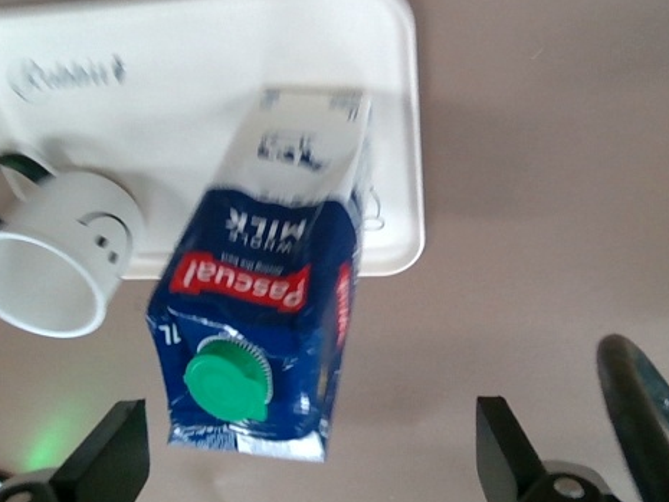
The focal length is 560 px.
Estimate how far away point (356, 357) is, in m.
0.517
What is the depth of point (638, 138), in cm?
35.9
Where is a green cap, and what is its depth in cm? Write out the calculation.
Position in the image: (228, 374)
Edges: (184, 381), (269, 381)
Span in the image = 269 - 184 = 85 px
Physical span ≈ 3.4 cm
Distance from the camera = focal length × physical span / span in the image = 560 × 3.4 / 85 = 22.4 cm
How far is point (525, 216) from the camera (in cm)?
40.3
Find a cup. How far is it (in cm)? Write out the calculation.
Position in the image: (46, 266)
Edges: (5, 320), (69, 172)
Span in the image = √((69 - 5)² + (320 - 172)²) = 161 px
Physical span ≈ 11.2 cm
Distance from the camera = focal length × physical span / span in the image = 560 × 11.2 / 161 = 39.0 cm
